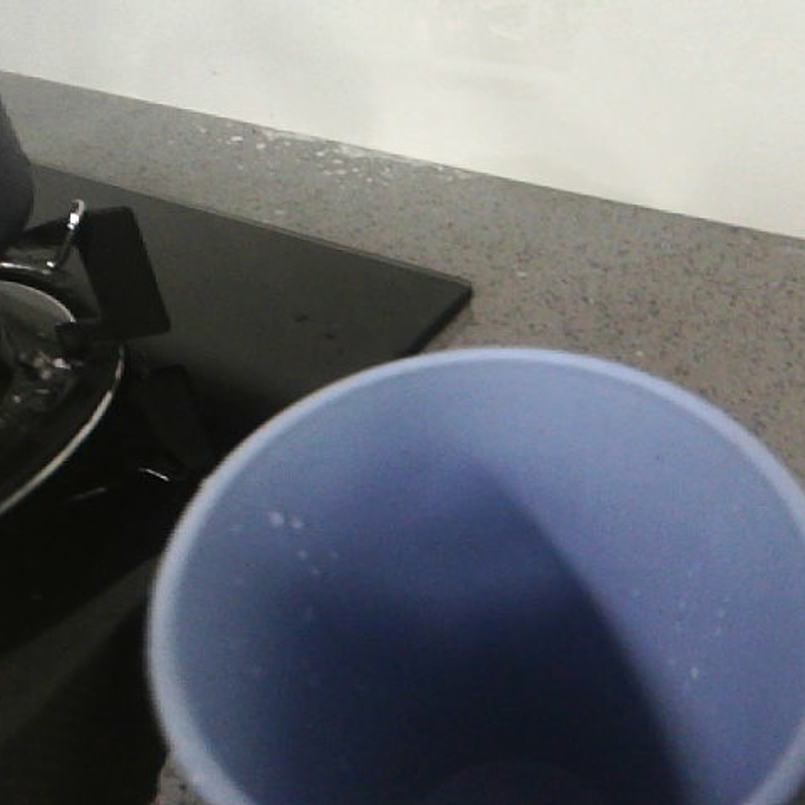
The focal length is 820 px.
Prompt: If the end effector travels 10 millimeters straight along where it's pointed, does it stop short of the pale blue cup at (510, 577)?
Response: Yes.

